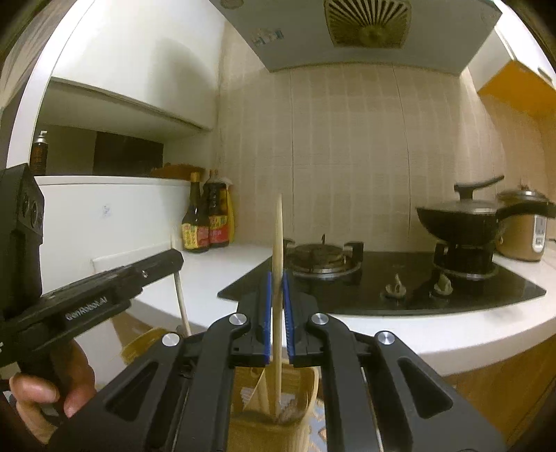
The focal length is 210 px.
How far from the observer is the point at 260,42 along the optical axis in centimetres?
56.3

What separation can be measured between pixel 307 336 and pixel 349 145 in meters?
0.780

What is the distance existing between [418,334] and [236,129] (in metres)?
0.934

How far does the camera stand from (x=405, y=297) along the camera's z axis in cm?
30.6

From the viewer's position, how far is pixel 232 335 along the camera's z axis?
2.80 inches

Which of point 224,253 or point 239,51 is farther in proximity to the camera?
point 239,51

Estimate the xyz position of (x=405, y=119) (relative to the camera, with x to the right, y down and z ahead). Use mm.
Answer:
(491, -409, 638)

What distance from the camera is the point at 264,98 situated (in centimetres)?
80.3

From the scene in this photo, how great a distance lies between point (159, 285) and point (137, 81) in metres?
0.609

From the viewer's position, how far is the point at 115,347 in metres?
0.409

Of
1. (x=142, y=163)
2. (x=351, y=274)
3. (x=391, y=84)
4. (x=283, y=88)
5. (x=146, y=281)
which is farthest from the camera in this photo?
(x=142, y=163)

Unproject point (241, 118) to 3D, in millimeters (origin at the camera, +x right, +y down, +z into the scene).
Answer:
(-154, -472, 845)

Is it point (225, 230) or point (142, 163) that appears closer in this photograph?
point (225, 230)

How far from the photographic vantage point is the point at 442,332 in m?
0.198

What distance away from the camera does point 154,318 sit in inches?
12.09

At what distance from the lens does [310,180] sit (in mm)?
788

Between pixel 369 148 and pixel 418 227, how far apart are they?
34.8 cm

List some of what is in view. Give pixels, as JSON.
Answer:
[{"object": "holder", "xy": [306, 393]}, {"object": "rice cooker", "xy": [524, 226]}]
